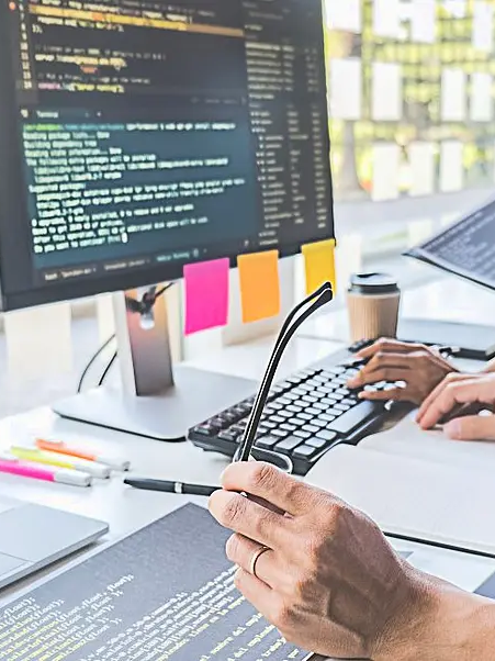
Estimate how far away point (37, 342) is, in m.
1.166
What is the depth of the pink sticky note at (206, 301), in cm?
112.5
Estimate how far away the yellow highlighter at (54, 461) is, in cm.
91.1
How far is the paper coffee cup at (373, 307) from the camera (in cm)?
131.8
